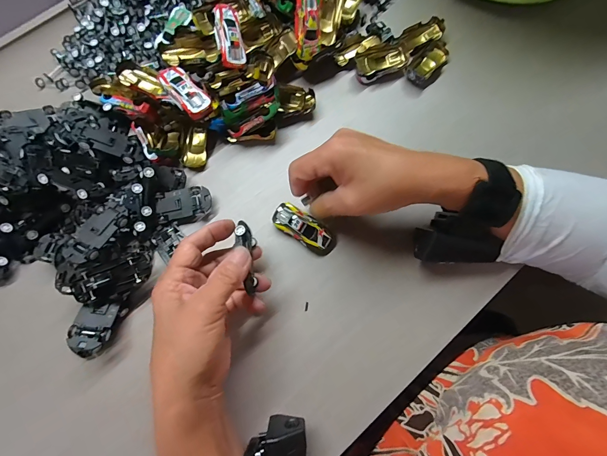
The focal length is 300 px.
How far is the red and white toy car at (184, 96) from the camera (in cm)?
31.2
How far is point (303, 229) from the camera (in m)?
0.296
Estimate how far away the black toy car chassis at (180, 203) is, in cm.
31.8
